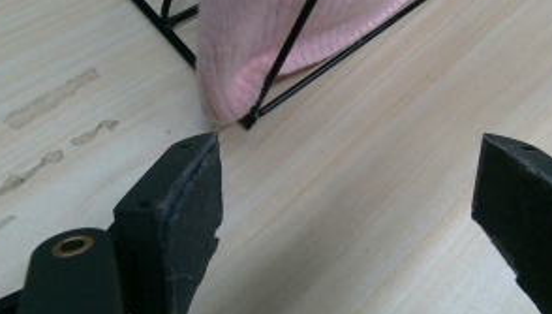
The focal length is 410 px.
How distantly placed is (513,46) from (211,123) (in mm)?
163

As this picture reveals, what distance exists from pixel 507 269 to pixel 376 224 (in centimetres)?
5.6

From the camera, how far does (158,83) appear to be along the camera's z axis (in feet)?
0.593

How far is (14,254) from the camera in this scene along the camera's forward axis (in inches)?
5.95

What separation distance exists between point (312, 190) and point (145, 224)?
0.338 feet

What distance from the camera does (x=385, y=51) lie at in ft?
0.646

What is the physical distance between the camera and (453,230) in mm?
163

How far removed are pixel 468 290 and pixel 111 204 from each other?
0.140 metres

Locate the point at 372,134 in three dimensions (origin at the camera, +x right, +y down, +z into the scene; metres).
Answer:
(0.043, -0.010, 0.178)

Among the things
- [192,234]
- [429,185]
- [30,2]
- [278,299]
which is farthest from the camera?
[30,2]

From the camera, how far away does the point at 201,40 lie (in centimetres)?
12.3

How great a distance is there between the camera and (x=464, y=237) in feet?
0.532

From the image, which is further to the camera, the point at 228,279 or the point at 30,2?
the point at 30,2

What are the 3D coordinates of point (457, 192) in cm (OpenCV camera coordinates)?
(7.8, 1.5, 17.0)

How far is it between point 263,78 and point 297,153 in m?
0.037

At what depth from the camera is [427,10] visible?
0.210 m

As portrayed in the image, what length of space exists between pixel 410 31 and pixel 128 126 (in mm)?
144

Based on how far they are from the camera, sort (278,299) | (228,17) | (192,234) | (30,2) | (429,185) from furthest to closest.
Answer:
(30,2) → (429,185) → (278,299) → (228,17) → (192,234)

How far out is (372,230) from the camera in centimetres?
16.2

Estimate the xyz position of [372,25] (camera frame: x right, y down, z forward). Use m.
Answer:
(0.048, -0.065, 0.194)

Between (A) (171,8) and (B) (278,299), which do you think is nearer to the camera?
(B) (278,299)

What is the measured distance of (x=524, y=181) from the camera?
0.080 meters

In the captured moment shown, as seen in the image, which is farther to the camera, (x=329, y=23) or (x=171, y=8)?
(x=171, y=8)
